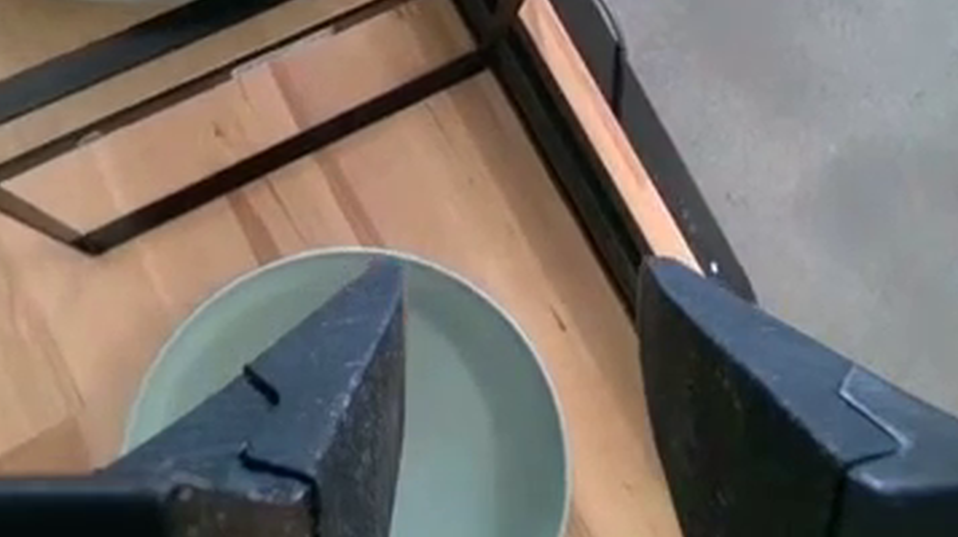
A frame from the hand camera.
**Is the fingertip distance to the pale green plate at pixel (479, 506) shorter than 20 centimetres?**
no

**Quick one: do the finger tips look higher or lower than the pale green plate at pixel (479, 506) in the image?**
higher

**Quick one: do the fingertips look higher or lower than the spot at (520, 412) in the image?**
higher

